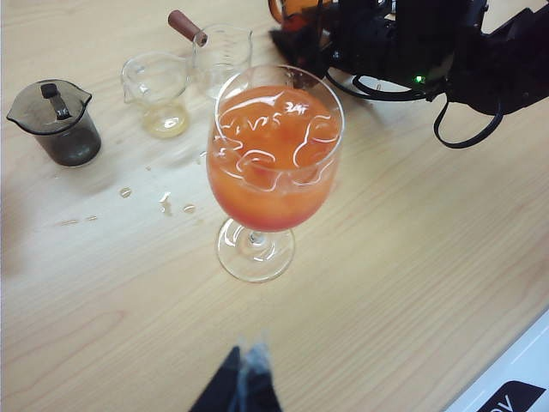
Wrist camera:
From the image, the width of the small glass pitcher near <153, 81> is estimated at 0.058 metres.
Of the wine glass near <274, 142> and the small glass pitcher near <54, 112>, the wine glass is taller.
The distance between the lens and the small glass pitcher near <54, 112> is 0.374 metres.
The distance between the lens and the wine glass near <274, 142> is 0.201 metres.
